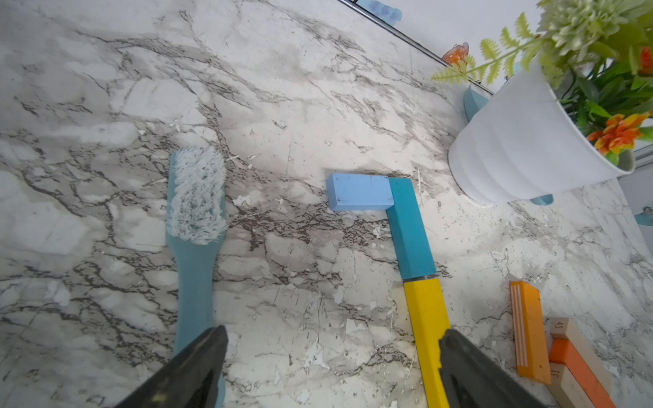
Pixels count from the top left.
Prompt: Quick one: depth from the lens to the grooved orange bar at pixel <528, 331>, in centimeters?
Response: 22.9

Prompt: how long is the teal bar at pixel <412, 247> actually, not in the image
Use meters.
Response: 0.089

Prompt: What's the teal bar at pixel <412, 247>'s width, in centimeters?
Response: 3.2

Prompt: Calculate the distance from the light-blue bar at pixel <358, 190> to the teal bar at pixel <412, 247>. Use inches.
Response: 2.7

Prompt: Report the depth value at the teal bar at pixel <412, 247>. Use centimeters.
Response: 20.6

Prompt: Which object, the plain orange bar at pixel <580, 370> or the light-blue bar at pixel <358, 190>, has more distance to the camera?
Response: plain orange bar

